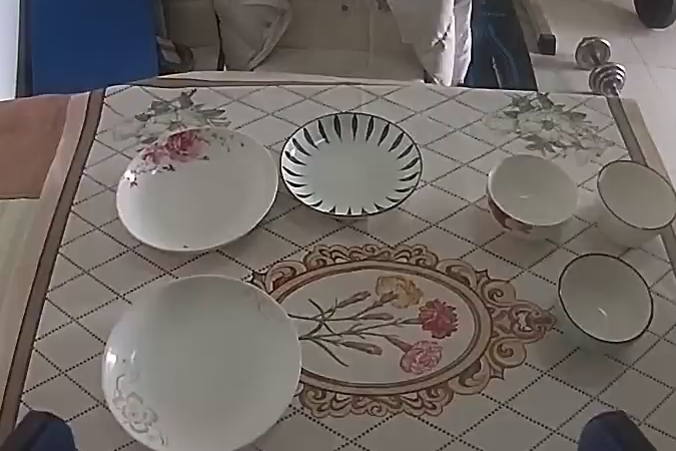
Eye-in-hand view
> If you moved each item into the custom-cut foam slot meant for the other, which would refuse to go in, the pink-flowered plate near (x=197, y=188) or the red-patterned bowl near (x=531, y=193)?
The pink-flowered plate
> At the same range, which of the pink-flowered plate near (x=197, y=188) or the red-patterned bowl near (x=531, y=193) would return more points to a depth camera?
The pink-flowered plate
